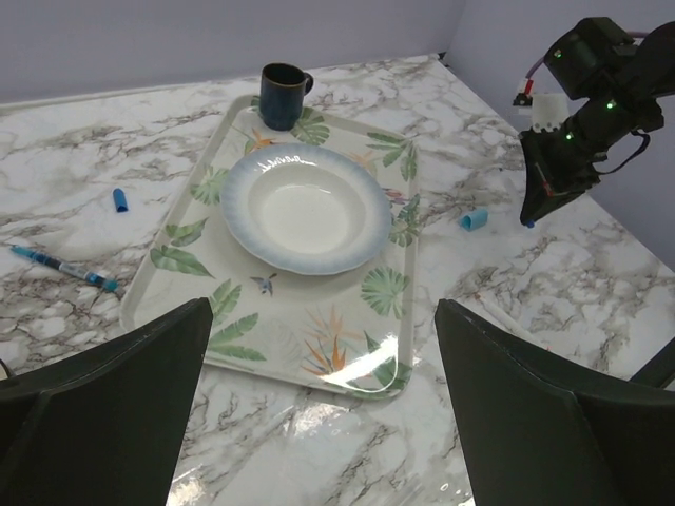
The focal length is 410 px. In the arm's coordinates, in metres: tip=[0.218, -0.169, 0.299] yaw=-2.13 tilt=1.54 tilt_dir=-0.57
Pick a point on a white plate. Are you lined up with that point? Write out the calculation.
White plate: pixel (306, 210)
Spot straight below the gripper: (266, 469)
Error right in the image ~ 0.018 m
Error up in the image ~ 0.299 m
Image right, in the arm's axes = (cos(yaw), sin(yaw)) = (cos(-2.13), sin(-2.13)) = (-0.531, -0.848)
Image up, in the arm's axes = (-sin(yaw), cos(yaw)) = (0.848, -0.531)
Move = error right * image right + error up * image up = 0.018 * (-0.531, -0.848) + 0.299 * (0.848, -0.531) = (0.244, -0.174) m
New position = tip + move = (0.218, -0.169) + (0.244, -0.174) = (0.462, -0.343) m
Length of the move = sqrt(0.244**2 + (-0.174)**2) = 0.300 m
Lined up (within 0.02 m)? 0.300 >= 0.02, so no
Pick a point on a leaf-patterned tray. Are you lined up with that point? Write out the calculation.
Leaf-patterned tray: pixel (327, 332)
Spot straight below the gripper: (266, 469)
Error right in the image ~ 0.053 m
Error up in the image ~ 0.138 m
Image right, in the arm's axes = (cos(yaw), sin(yaw)) = (cos(-2.13), sin(-2.13)) = (-0.531, -0.848)
Image up, in the arm's axes = (-sin(yaw), cos(yaw)) = (0.848, -0.531)
Move = error right * image right + error up * image up = 0.053 * (-0.531, -0.848) + 0.138 * (0.848, -0.531) = (0.089, -0.118) m
New position = tip + move = (0.218, -0.169) + (0.089, -0.118) = (0.307, -0.287) m
Length of the move = sqrt(0.089**2 + (-0.118)**2) = 0.148 m
Lined up (within 0.02 m)? 0.148 >= 0.02, so no
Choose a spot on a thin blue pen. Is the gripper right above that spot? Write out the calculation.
Thin blue pen: pixel (80, 273)
Spot straight below the gripper: (266, 469)
Error right in the image ~ -0.213 m
Error up in the image ~ 0.175 m
Image right, in the arm's axes = (cos(yaw), sin(yaw)) = (cos(-2.13), sin(-2.13)) = (-0.531, -0.848)
Image up, in the arm's axes = (-sin(yaw), cos(yaw)) = (0.848, -0.531)
Move = error right * image right + error up * image up = -0.213 * (-0.531, -0.848) + 0.175 * (0.848, -0.531) = (0.262, 0.088) m
New position = tip + move = (0.218, -0.169) + (0.262, 0.088) = (0.480, -0.081) m
Length of the move = sqrt(0.262**2 + 0.088**2) = 0.276 m
Lined up (within 0.02 m)? 0.276 >= 0.02, so no
